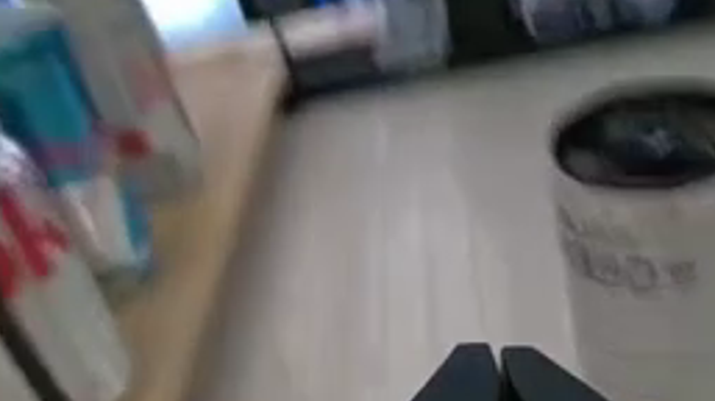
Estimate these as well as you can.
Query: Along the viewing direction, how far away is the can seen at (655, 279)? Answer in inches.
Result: 8.6 in
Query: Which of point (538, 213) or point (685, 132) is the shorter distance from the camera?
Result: point (685, 132)
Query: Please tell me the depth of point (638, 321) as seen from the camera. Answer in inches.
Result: 9.0 in
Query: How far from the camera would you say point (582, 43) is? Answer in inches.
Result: 25.2 in
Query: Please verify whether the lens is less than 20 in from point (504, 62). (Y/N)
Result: N
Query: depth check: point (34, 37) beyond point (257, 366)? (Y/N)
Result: N
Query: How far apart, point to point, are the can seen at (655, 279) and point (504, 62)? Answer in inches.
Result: 17.8 in
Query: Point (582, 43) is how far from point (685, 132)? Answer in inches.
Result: 17.1 in
